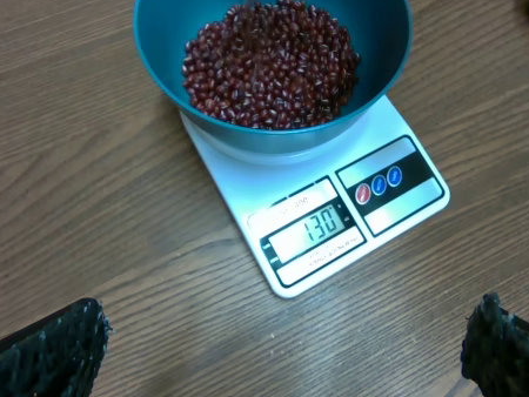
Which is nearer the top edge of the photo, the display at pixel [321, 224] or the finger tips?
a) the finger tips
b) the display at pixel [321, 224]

b

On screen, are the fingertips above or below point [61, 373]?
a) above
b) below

a

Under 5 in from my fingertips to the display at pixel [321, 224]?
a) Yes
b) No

b

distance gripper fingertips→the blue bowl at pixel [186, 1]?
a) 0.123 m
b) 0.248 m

b

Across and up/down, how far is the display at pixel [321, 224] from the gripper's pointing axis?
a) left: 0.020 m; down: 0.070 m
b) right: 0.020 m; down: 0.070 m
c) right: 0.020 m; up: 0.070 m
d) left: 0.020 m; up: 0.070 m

b

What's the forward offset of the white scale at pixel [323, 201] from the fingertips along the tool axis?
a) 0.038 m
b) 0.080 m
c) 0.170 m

c

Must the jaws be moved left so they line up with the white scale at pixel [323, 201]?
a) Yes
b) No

b

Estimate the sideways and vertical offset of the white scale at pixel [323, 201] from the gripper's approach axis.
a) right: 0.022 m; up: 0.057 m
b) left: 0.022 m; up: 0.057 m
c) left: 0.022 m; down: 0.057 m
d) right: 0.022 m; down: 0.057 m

d

